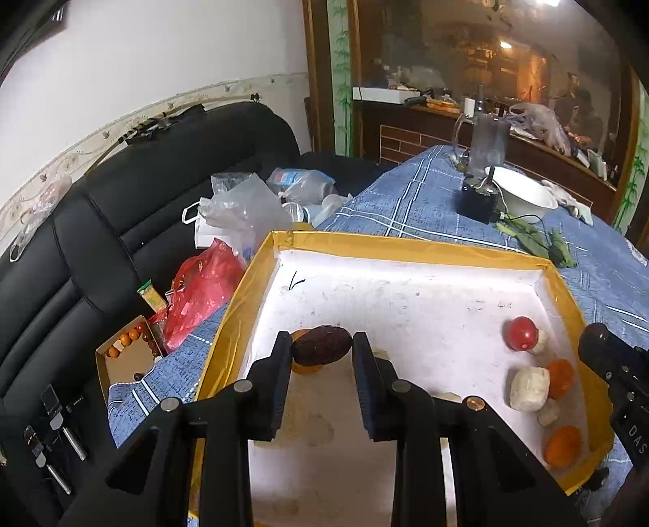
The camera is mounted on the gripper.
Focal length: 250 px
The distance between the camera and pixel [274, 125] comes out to 0.942 metres.
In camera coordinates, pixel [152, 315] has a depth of 0.655 metres.
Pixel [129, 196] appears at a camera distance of 0.572 metres.
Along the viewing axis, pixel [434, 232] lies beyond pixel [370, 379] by 0.209 metres.
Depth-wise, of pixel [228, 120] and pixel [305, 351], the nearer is pixel [305, 351].
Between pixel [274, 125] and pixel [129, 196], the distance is 0.673 metres.
